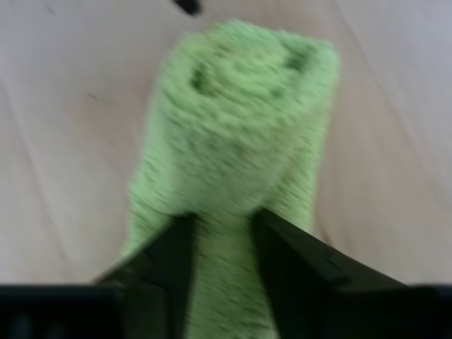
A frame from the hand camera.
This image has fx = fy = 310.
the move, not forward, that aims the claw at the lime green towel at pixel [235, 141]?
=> Right: 0.1 inches / up: 1.4 inches.
